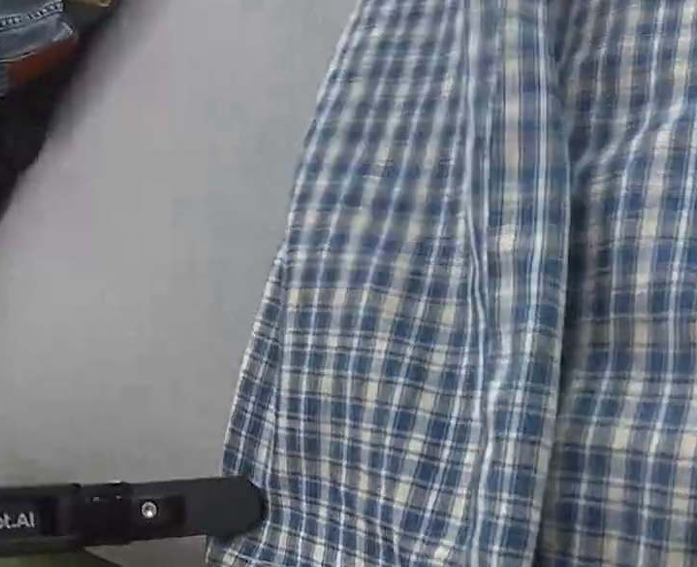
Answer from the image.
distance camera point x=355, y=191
Roughly 25.6 centimetres from the viewpoint.
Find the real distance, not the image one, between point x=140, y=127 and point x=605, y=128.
approx 33.8 centimetres
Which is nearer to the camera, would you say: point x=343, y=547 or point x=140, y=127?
Point x=343, y=547 is nearer.
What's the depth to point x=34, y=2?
I'd estimate 54.3 centimetres.
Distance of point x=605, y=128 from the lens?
It's about 20.4 centimetres away.
